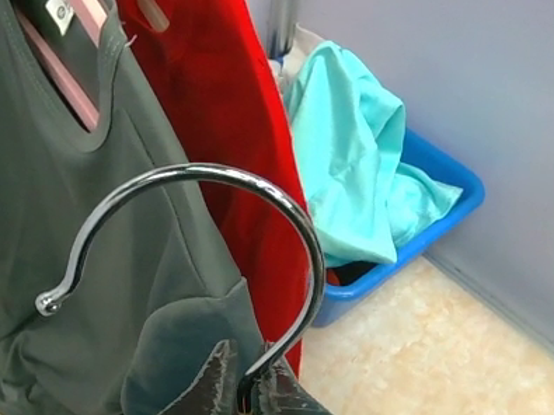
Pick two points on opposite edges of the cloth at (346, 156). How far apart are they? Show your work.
Physical size ≈ 23.6 cm
Edges: (295, 81), (404, 242)
Apparent size = √((404 - 295)² + (242 - 81)²) = 194 px
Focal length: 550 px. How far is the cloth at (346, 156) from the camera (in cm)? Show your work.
Depth = focal length × physical size / apparent size = 550 × 23.6 / 194 = 66.9 cm
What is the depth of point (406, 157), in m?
0.787
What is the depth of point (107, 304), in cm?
48.1
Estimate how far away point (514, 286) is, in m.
0.771
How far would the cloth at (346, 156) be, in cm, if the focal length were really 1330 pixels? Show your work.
Depth = focal length × physical size / apparent size = 1330 × 23.6 / 194 = 161.8 cm
